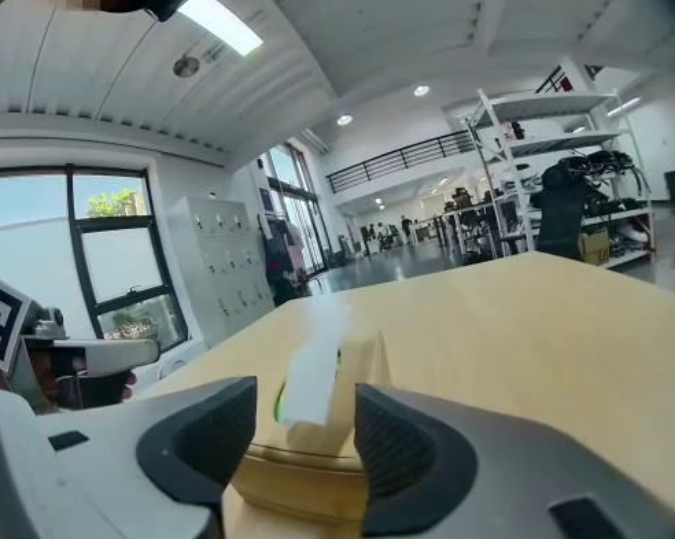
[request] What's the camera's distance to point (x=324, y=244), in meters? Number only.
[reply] 4.309
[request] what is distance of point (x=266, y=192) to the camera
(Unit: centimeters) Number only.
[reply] 350.4
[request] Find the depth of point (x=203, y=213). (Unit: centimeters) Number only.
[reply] 172.3
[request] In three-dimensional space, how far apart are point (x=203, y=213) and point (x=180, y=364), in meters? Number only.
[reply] 1.385
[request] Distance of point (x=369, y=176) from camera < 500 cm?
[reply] yep
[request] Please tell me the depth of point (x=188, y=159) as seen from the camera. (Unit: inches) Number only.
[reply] 80.9
